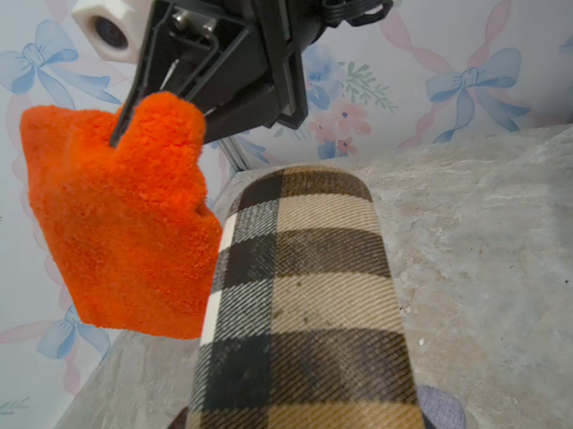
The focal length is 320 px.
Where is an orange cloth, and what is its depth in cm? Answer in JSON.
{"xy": [131, 230], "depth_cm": 14.5}
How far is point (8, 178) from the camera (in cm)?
49.1
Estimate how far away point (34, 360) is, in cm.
51.4
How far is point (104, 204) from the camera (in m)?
0.14
